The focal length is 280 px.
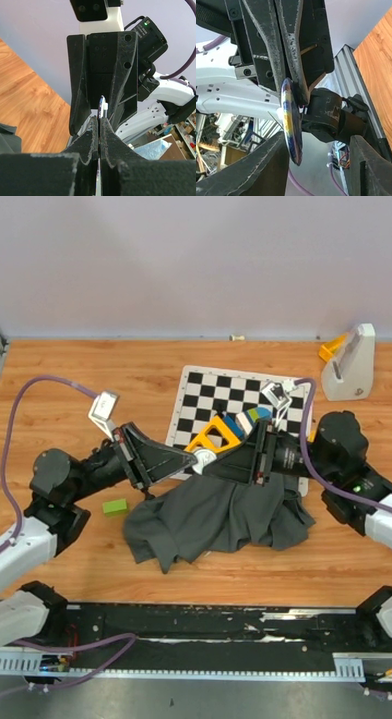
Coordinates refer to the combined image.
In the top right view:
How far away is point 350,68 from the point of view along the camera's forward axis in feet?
2.354

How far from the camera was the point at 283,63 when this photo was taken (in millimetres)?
154

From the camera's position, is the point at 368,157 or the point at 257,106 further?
the point at 257,106

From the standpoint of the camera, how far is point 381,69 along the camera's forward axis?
60.2cm

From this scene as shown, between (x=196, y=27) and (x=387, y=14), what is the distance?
1.553 ft

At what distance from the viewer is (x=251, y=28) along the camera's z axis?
8.16 inches

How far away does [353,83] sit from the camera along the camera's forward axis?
676 mm

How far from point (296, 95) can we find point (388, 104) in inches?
17.07

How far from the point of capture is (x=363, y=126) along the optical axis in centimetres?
54.4

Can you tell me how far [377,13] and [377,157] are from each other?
695mm

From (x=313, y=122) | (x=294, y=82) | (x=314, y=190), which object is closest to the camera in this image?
(x=294, y=82)

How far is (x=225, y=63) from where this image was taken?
384 mm

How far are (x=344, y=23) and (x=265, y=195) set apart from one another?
2.303ft

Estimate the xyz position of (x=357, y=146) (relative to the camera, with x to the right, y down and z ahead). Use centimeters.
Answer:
(2.7, 2.0, 11.5)

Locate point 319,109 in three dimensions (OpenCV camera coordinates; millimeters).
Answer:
(46, 20, 497)

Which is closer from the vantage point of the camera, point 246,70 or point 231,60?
point 246,70

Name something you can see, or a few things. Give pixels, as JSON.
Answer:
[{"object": "brooch", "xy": [291, 120]}]

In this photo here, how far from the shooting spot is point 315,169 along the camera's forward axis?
0.679 metres
